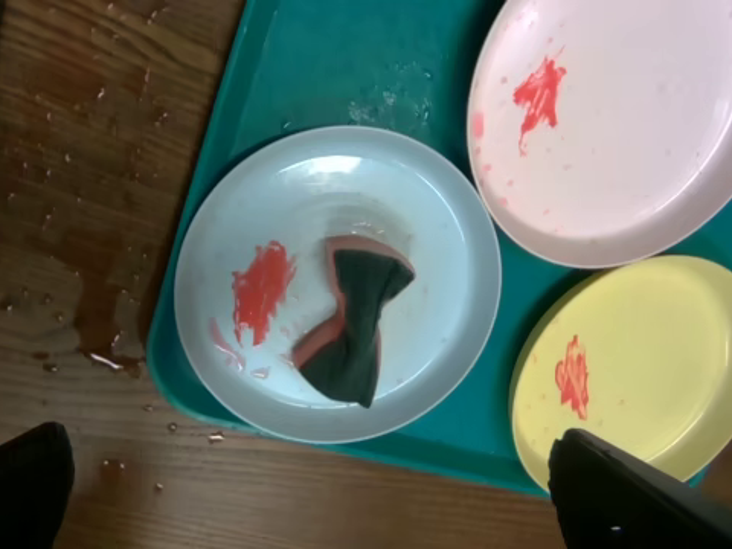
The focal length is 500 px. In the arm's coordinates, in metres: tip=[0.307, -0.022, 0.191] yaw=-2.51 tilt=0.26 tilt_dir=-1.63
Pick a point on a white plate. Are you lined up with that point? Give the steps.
White plate: pixel (339, 180)
Spot straight below the gripper: (253, 248)
Gap right in the image ≈ 0.048 m
Gap up in the image ≈ 0.038 m
Image right, in the arm's axes = (cos(yaw), sin(yaw)) = (cos(-2.51), sin(-2.51)) = (-0.807, -0.590)
Image up, in the arm's axes = (-sin(yaw), cos(yaw)) = (0.590, -0.807)
Move = gap right × image right + gap up × image up = 0.048 × (-0.807, -0.590) + 0.038 × (0.590, -0.807) = (-0.016, -0.059) m
New position = tip + move = (0.307, -0.022) + (-0.016, -0.059) = (0.291, -0.081) m
Distance to move = √((-0.016)² + (-0.059)²) = 0.061 m
Lined up (within 0.02 m)? 0.061 ≥ 0.02, so no
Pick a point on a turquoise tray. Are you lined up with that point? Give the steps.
Turquoise tray: pixel (330, 55)
Spot straight below the gripper: (253, 248)
Gap right in the image ≈ 0.041 m
Gap up in the image ≈ 0.104 m
Image right, in the arm's axes = (cos(yaw), sin(yaw)) = (cos(-2.51), sin(-2.51)) = (-0.807, -0.590)
Image up, in the arm's axes = (-sin(yaw), cos(yaw)) = (0.590, -0.807)
Move = gap right × image right + gap up × image up = 0.041 × (-0.807, -0.590) + 0.104 × (0.590, -0.807) = (0.028, -0.108) m
New position = tip + move = (0.307, -0.022) + (0.028, -0.108) = (0.335, -0.130) m
Distance to move = √(0.028² + (-0.108)²) = 0.112 m
Lined up (within 0.02 m)? 0.112 ≥ 0.02, so no
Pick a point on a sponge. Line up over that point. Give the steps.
Sponge: pixel (369, 273)
Spot straight below the gripper: (253, 248)
Gap right in the image ≈ 0.060 m
Gap up in the image ≈ -0.009 m
Image right, in the arm's axes = (cos(yaw), sin(yaw)) = (cos(-2.51), sin(-2.51)) = (-0.807, -0.590)
Image up, in the arm's axes = (-sin(yaw), cos(yaw)) = (0.590, -0.807)
Move = gap right × image right + gap up × image up = 0.060 × (-0.807, -0.590) + (-0.009) × (0.590, -0.807) = (-0.054, -0.028) m
New position = tip + move = (0.307, -0.022) + (-0.054, -0.028) = (0.253, -0.050) m
Distance to move = √((-0.054)² + (-0.028)²) = 0.061 m
Already lined up (within 0.02 m)? 0.061 ≥ 0.02, so no
